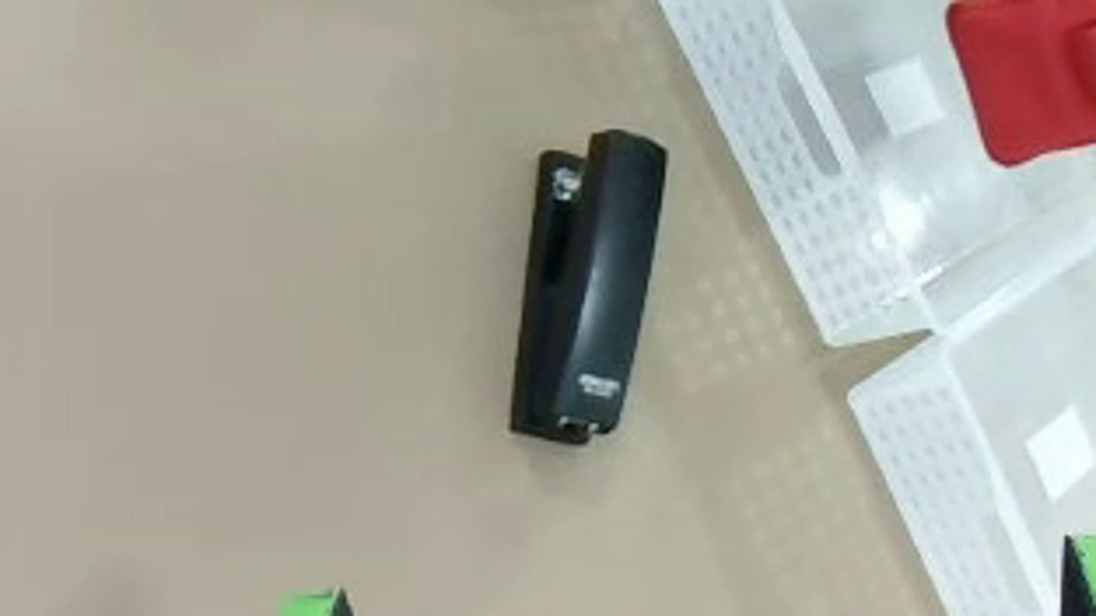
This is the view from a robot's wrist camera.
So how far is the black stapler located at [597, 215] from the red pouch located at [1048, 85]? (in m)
0.190 metres
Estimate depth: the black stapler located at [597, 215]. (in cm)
46.9 centimetres
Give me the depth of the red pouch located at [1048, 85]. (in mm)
487 millimetres
